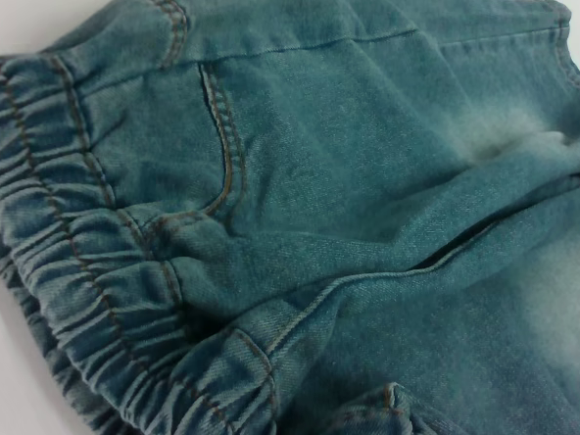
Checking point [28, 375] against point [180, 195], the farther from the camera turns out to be point [180, 195].
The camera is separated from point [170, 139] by 237 millimetres.
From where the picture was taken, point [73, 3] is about 274 millimetres away.
